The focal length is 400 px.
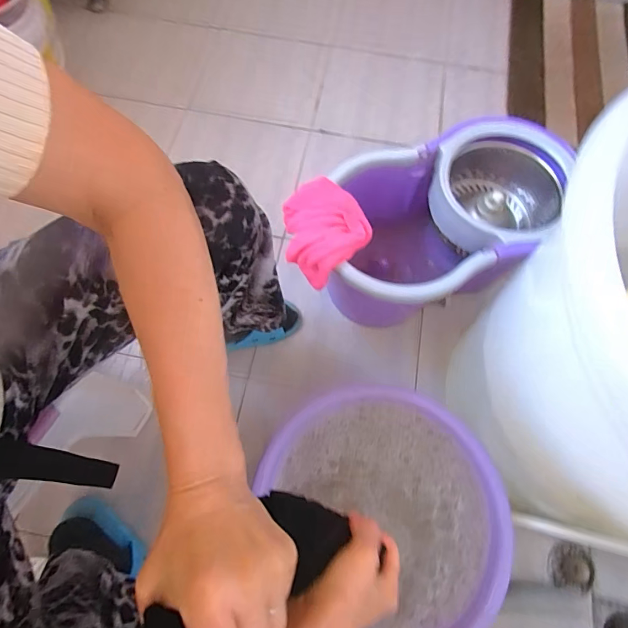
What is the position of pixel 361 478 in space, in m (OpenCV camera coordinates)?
(0.070, 0.240, 0.588)

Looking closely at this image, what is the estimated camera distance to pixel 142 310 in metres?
0.255

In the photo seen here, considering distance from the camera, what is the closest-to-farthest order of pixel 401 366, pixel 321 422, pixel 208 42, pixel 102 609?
pixel 102 609, pixel 321 422, pixel 401 366, pixel 208 42

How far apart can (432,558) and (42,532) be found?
588 mm

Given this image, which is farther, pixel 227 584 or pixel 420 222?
pixel 420 222

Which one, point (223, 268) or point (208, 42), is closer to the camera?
point (223, 268)

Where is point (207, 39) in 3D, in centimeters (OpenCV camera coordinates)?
(-28.4, -73.4, 107.5)

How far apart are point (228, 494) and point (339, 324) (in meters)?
0.547

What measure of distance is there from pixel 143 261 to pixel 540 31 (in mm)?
1442

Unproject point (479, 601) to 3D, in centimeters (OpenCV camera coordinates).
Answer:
(21.6, 37.6, 52.7)

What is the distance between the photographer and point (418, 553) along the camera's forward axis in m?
0.552

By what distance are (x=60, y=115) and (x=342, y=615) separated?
34.2cm

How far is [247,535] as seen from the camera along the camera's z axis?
0.777 ft

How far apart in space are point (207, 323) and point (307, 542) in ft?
0.630

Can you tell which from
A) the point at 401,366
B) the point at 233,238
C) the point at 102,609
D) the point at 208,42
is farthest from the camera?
the point at 208,42

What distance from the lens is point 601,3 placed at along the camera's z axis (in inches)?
45.26

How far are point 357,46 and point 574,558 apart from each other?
121.4cm

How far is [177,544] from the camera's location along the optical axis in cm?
22.8

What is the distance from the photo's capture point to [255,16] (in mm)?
1089

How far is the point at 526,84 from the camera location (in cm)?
101.8

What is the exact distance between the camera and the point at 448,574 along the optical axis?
552 millimetres

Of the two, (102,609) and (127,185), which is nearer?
(127,185)

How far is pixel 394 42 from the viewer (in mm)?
1063
